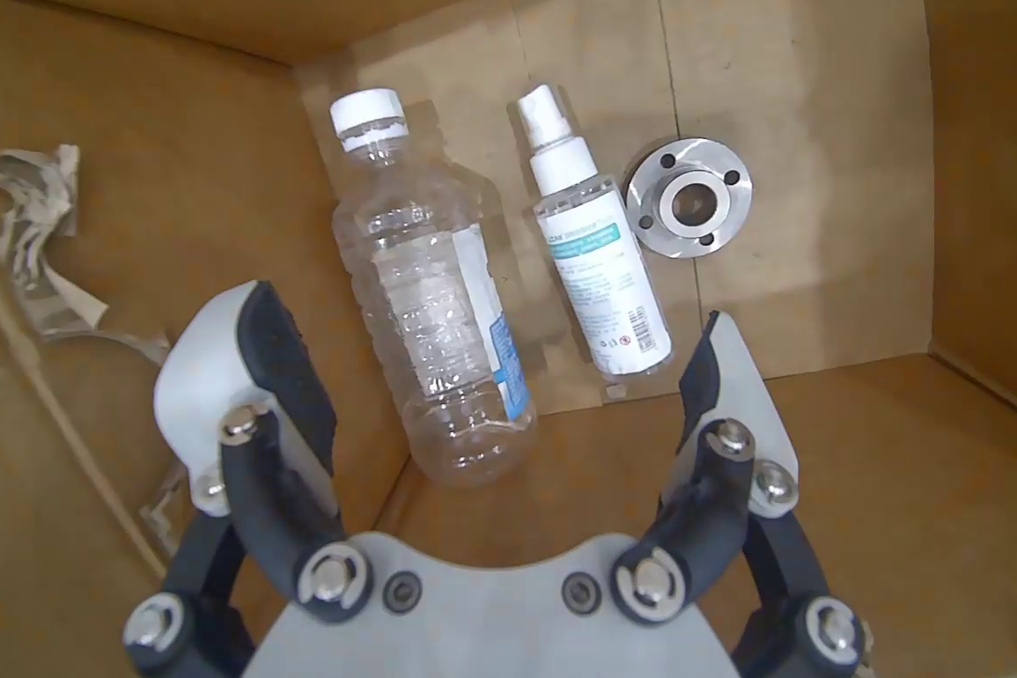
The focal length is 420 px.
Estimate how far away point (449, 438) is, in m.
0.196
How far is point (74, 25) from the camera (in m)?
0.109
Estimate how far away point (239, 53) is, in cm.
17.2
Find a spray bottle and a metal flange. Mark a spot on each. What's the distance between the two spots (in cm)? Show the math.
Spray bottle: at (597, 256), depth ~ 18.2 cm
Metal flange: at (686, 195), depth ~ 19.8 cm
Offset in the image plane ~ 5.5 cm
Depth offset = 19.8 - 18.2 = 1.6 cm
Straight-line distance = sqrt(offset in the image plane**2 + depth offset**2) = sqrt(5.5**2 + 1.6**2) = 5.7 cm
